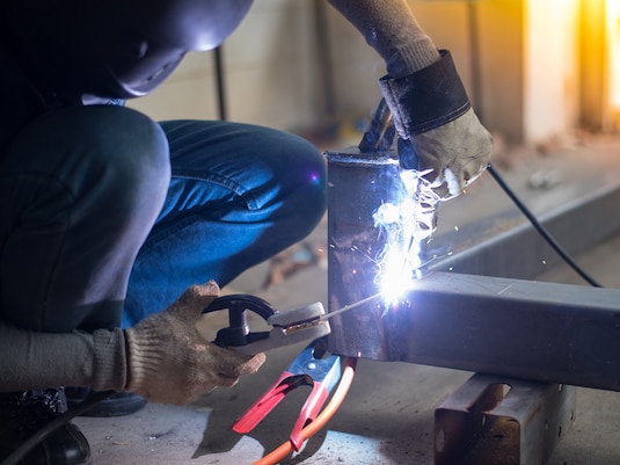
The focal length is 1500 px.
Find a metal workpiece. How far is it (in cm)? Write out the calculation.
Pixel: (358, 248)
Endpoints: (356, 355), (358, 151)
Size in the image = √((358 - 356)² + (355 - 151)²) = 204 px
Actual size ≈ 26.3 cm
Depth = focal length · actual size / size in the image = 1500 · 26.3 / 204 = 193.4 cm
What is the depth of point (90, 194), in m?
1.701
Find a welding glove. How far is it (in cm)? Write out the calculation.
Pixel: (437, 126)
Endpoints: (415, 72), (461, 190)
Size in the image = √((461 - 415)² + (190 - 72)²) = 127 px
Actual size ≈ 15.8 cm
Depth = focal length · actual size / size in the image = 1500 · 15.8 / 127 = 186.6 cm
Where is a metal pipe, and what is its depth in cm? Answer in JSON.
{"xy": [553, 333], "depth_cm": 182.8}
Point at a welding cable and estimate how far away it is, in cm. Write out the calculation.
Pixel: (540, 227)
Endpoints: (488, 165), (592, 285)
Size in the image = √((592 - 488)² + (285 - 165)²) = 159 px
Actual size ≈ 23.5 cm
Depth = focal length · actual size / size in the image = 1500 · 23.5 / 159 = 221.7 cm
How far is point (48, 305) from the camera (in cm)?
173.4
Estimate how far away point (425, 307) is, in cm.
190.8
